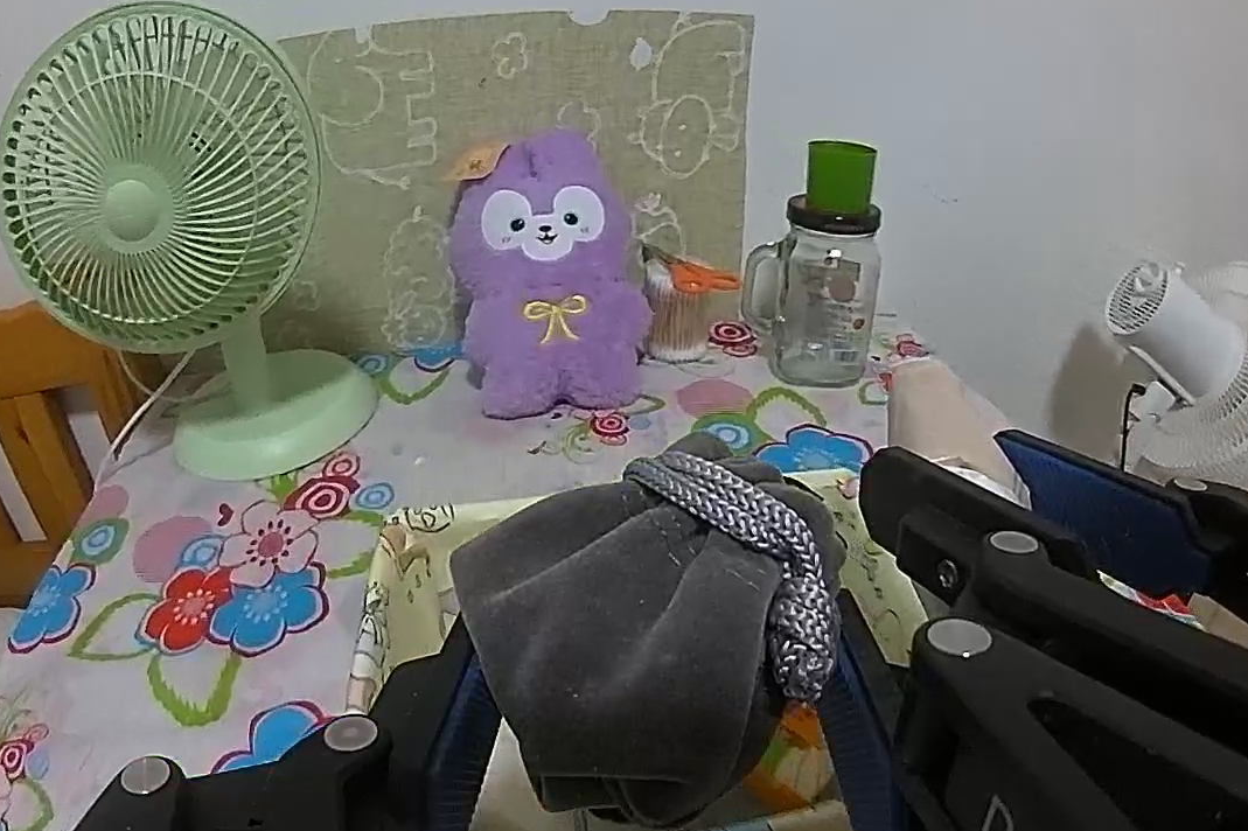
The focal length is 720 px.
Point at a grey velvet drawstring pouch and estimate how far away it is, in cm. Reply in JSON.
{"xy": [613, 616], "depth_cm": 9.0}
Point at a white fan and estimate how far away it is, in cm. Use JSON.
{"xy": [1229, 337], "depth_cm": 59.0}
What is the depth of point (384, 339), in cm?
61.1
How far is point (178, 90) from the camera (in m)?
0.284
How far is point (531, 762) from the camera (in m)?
0.082
